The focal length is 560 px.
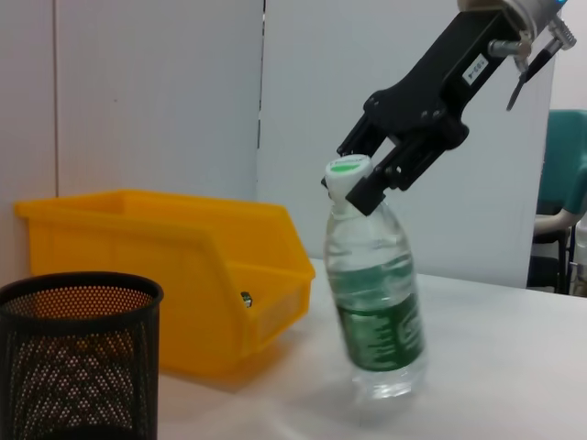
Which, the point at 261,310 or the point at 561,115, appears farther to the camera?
the point at 561,115

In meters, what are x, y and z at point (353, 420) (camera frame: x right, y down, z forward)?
(0.045, 0.135, 0.383)

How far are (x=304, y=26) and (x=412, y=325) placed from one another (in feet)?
1.845

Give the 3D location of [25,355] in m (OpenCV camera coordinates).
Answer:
(-0.119, 0.061, 0.258)

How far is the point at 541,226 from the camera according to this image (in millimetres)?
1491

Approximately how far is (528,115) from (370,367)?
1.616 ft

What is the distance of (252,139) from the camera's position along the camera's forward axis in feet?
2.776

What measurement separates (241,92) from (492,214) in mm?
386

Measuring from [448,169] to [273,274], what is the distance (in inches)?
14.44

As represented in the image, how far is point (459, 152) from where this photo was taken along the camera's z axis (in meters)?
0.764

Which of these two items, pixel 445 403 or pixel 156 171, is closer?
pixel 445 403

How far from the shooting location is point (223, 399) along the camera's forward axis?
40.4 cm

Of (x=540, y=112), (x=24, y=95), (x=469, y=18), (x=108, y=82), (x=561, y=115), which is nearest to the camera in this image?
(x=469, y=18)

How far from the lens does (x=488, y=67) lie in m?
0.336

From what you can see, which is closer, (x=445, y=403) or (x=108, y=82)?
(x=445, y=403)

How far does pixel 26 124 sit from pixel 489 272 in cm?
60.4

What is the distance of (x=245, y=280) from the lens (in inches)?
20.83

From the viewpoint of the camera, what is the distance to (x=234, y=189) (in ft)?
2.670

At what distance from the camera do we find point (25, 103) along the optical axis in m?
0.461

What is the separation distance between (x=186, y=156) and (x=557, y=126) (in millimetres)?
1407

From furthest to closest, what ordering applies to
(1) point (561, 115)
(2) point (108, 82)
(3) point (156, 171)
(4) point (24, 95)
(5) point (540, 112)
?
(1) point (561, 115) → (5) point (540, 112) → (3) point (156, 171) → (2) point (108, 82) → (4) point (24, 95)

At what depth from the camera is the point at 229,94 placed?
76.4 centimetres

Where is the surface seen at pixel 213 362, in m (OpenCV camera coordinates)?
(-0.055, 0.105, 0.419)
